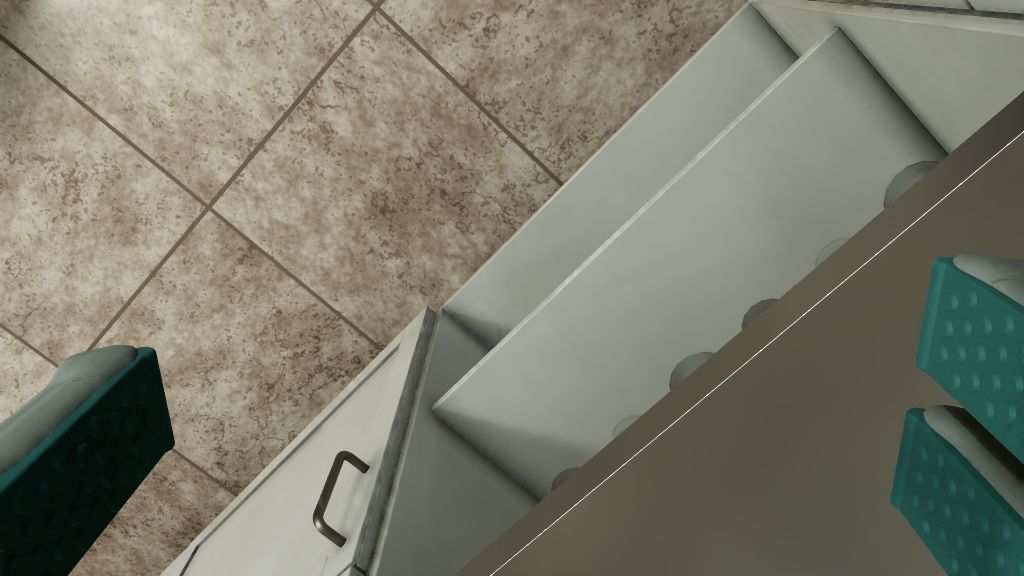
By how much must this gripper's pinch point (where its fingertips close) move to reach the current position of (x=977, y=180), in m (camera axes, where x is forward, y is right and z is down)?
(0.247, 0.217, -0.068)

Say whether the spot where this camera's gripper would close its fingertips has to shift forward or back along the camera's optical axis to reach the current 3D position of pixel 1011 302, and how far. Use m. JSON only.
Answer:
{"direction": "back", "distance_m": 0.027}

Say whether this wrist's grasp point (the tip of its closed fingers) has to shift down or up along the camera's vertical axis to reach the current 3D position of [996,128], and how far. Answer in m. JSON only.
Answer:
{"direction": "up", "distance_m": 0.094}

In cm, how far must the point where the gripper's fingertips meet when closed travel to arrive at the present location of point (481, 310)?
111.9

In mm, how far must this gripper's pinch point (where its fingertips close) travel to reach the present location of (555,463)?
899

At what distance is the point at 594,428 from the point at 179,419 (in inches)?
33.59

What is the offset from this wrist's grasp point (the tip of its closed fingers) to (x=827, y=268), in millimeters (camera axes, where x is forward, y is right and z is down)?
(286, 162, -27)

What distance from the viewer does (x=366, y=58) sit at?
1.211 meters

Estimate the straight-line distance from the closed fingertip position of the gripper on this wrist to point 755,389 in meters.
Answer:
0.318

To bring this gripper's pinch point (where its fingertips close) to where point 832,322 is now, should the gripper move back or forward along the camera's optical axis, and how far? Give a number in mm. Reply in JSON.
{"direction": "forward", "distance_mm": 275}

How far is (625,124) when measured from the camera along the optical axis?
1143 mm

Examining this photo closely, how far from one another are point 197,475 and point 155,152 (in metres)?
0.614

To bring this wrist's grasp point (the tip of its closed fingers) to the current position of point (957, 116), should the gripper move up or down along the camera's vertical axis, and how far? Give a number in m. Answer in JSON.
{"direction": "up", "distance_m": 0.173}

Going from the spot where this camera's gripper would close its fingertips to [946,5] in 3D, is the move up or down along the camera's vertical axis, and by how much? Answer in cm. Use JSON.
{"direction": "up", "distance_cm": 22.5}

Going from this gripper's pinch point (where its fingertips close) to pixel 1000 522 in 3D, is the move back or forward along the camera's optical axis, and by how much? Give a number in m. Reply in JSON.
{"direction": "back", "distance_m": 0.025}

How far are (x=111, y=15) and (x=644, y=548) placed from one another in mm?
1148

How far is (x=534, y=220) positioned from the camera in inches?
46.92

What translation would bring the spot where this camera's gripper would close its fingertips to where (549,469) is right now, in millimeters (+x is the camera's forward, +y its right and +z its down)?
(877, 44, 214)

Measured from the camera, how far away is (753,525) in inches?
17.76

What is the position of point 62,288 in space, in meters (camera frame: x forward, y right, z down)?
(1.360, -0.770, 0.001)
